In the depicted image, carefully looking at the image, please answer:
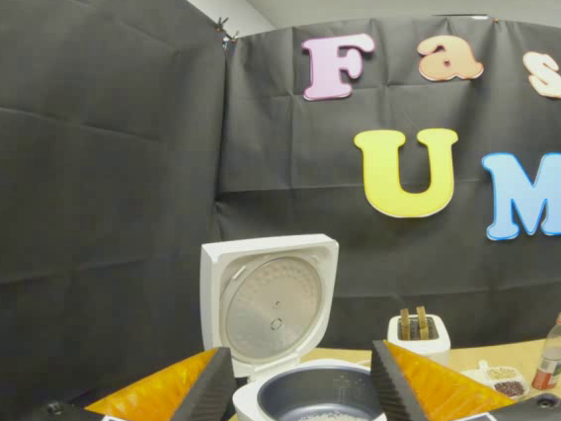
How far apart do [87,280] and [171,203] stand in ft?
1.359

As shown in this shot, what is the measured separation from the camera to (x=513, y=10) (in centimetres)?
170.0

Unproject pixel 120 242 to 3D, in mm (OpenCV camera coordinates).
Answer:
(-458, 102, 810)

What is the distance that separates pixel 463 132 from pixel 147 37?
3.881ft

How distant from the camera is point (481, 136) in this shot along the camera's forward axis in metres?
0.899

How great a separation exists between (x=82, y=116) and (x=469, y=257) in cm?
125.8

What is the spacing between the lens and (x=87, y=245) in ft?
2.333

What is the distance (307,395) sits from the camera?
0.520m

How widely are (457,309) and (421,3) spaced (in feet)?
9.772

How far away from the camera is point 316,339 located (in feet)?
1.930

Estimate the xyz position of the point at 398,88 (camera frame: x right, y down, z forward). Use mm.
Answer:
(434, -521, 1039)

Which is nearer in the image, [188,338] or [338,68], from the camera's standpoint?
[188,338]

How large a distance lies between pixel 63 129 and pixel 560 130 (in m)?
1.583

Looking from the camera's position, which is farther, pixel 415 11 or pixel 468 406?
pixel 415 11

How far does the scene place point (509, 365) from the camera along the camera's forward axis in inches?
22.67

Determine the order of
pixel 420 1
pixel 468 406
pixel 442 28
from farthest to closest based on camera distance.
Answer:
pixel 420 1 > pixel 442 28 > pixel 468 406

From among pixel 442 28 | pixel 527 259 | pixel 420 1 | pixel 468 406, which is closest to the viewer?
pixel 468 406

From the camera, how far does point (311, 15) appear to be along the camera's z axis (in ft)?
8.979

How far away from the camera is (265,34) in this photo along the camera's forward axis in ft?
4.332

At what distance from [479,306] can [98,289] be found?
1.161 metres

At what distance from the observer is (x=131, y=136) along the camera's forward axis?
34.28 inches

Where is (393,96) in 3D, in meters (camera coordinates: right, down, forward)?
(0.412, -0.481, 1.041)

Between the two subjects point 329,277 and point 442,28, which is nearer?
point 329,277
